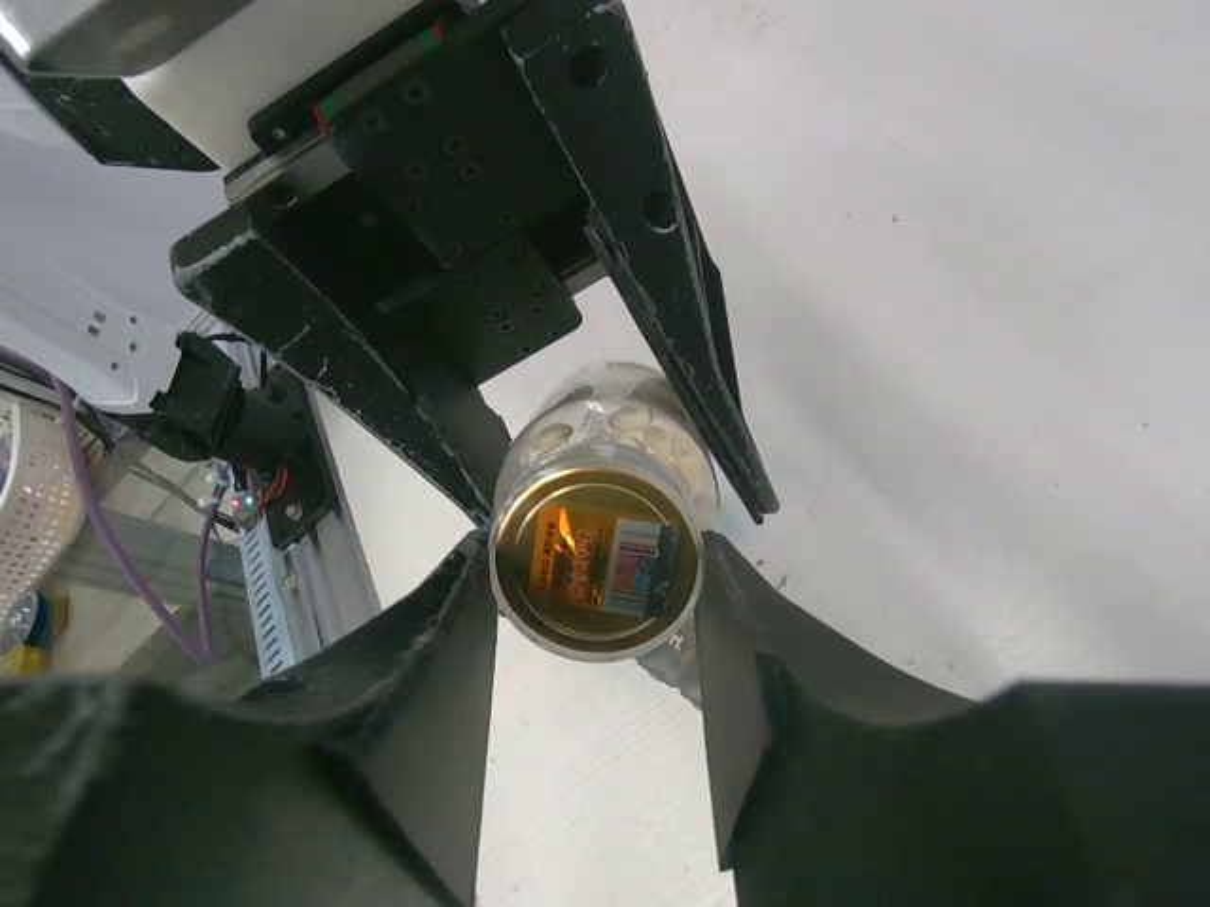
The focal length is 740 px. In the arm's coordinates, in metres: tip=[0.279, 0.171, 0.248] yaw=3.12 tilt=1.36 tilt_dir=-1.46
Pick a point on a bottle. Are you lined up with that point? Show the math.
Bottle: at (607, 486)
Where the gripper would land if lowered vertically: (600, 545)
Offset right in the picture ≈ 0.014 m
Offset up in the picture ≈ 0.002 m
Picture right, in the arm's axes = (cos(yaw), sin(yaw)) = (cos(3.12), sin(3.12)) = (-1.000, 0.022)
Picture up, in the arm's axes = (-sin(yaw), cos(yaw)) = (-0.022, -1.000)
Move = offset right * picture right + offset up * picture up = 0.014 * (-1.000, 0.022) + 0.002 * (-0.022, -1.000) = (-0.014, -0.002) m
Target = tip + move = (0.279, 0.171) + (-0.014, -0.002) = (0.265, 0.169) m
Distance to move = sqrt((-0.014)^2 + (-0.002)^2) = 0.014 m
Lined up (within 0.02 m)? 0.014 < 0.02, so yes
